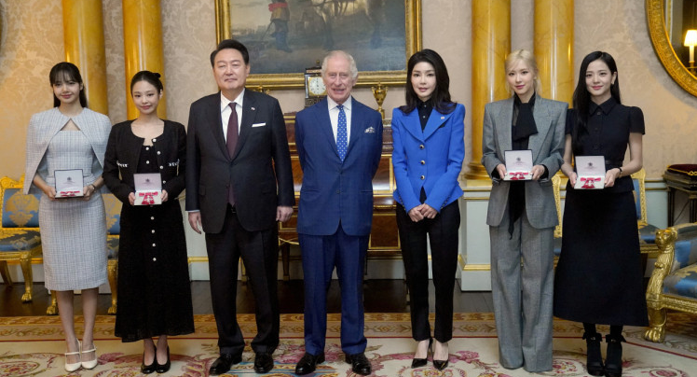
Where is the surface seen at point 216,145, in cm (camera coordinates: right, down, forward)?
(-71, -23, 343)

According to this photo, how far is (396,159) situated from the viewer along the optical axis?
3.48 meters

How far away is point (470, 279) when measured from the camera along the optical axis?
17.4 feet

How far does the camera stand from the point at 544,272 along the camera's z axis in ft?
11.2

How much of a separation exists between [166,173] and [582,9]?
400 cm

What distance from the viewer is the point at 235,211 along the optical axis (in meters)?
3.46

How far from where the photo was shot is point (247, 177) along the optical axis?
342cm

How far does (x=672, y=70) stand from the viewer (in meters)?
5.52

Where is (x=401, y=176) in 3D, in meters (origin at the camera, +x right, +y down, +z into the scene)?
(0.28, -0.06, 3.44)

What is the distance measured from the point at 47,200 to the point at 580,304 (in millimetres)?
3021

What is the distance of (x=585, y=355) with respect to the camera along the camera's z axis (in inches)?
146

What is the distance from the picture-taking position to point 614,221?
10.9 ft

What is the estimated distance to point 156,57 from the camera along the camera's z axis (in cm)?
574

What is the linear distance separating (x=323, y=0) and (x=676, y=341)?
12.9 feet

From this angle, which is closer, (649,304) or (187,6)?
(649,304)

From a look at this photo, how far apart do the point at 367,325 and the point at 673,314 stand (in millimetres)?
2172

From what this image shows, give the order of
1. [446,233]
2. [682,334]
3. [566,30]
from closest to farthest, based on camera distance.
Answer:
[446,233] < [682,334] < [566,30]

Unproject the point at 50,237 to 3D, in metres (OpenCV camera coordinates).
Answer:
(-1.70, 0.28, 3.65)

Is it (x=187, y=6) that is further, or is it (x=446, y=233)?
(x=187, y=6)

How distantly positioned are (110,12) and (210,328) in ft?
10.7

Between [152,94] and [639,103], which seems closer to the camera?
[152,94]

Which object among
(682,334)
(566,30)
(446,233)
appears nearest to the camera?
(446,233)

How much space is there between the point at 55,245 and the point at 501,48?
12.4 ft
